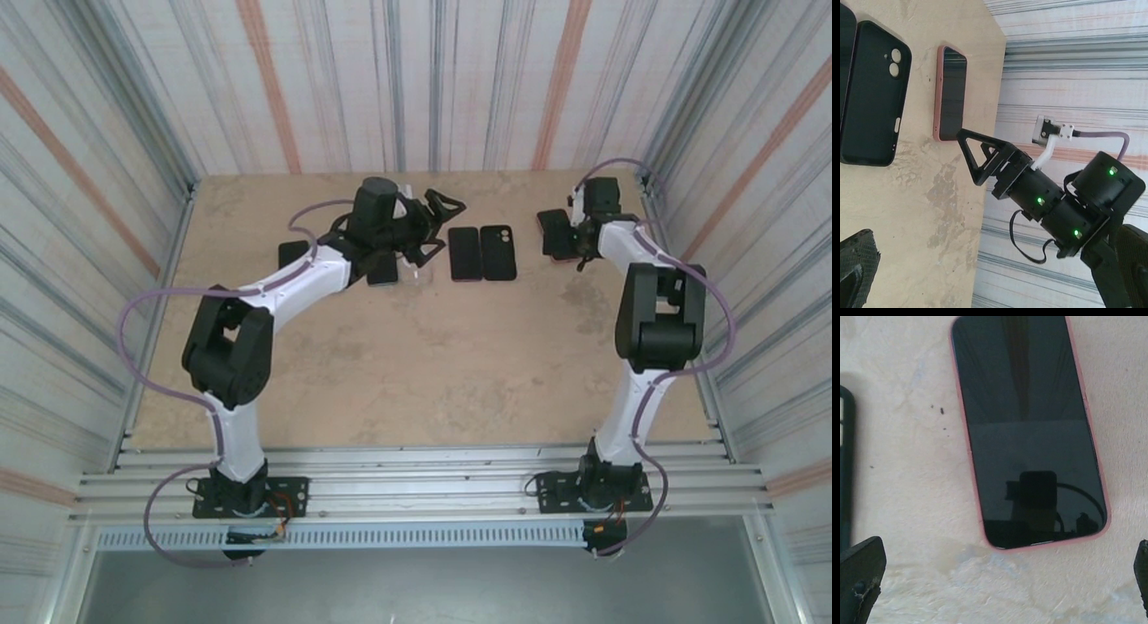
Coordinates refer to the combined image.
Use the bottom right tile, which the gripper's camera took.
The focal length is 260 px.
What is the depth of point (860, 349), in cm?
17.7
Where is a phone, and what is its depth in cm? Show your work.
Pixel: (1029, 427)
Edge pixels: (967, 436), (1088, 413)
Size in the image = √((1088 - 967)² + (436 - 413)²) = 123 px
Physical size ≈ 7.2 cm
Distance = focal length × physical size / size in the image = 260 × 7.2 / 123 = 15.2 cm
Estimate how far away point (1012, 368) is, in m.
0.156
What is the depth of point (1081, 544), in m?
0.151
